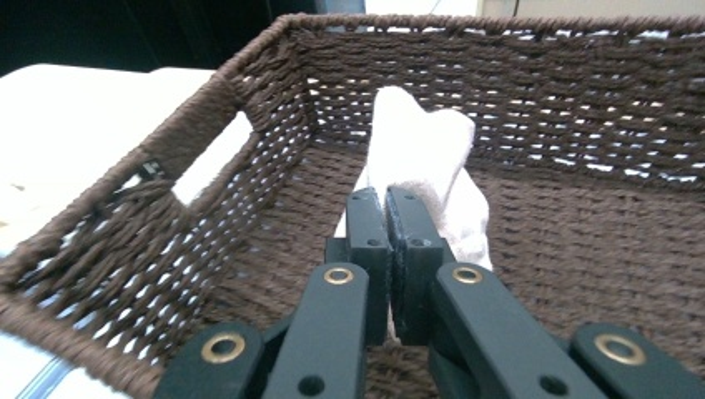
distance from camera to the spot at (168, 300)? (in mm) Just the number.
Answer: 209
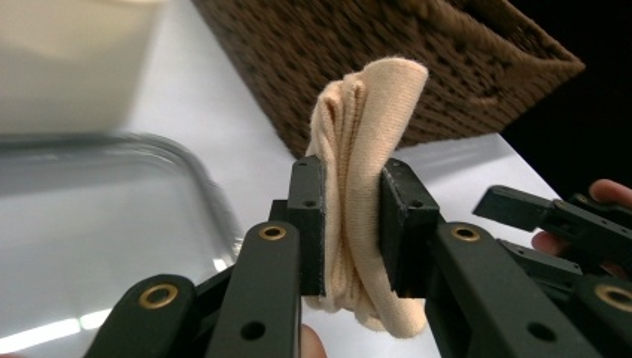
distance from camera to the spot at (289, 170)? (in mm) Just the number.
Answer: 210
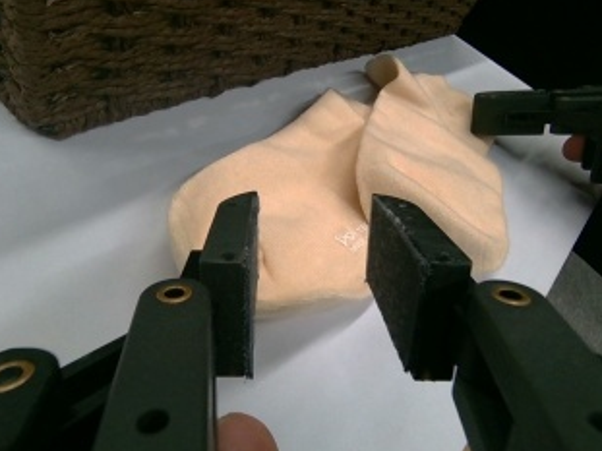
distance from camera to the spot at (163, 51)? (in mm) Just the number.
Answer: 162
